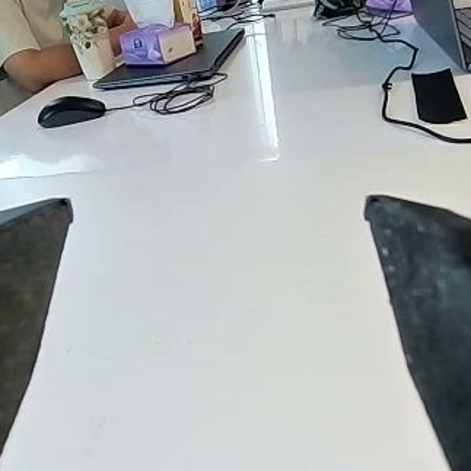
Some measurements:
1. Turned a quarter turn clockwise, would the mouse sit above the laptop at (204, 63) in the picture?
Yes
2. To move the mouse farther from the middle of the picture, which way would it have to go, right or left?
Left
